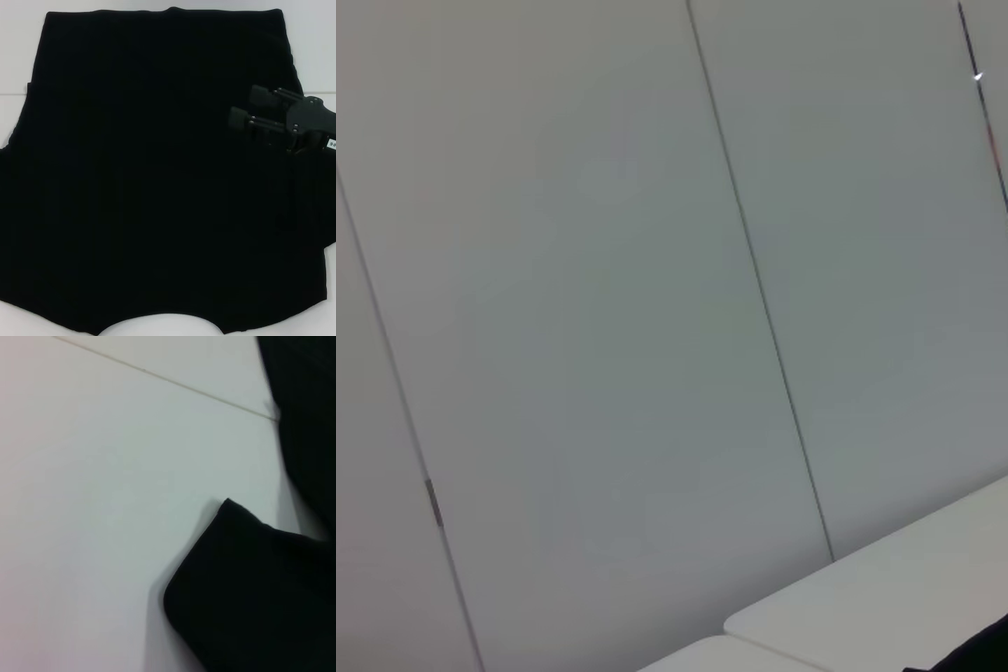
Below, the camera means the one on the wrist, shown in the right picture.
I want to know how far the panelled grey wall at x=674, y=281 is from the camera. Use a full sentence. The panelled grey wall at x=674, y=281 has a depth from the camera of 90.9 cm.
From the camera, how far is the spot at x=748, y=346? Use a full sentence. Looking through the camera, the spot at x=748, y=346 is about 94.1 cm away.
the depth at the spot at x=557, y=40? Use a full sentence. The spot at x=557, y=40 sits 87.4 cm from the camera.
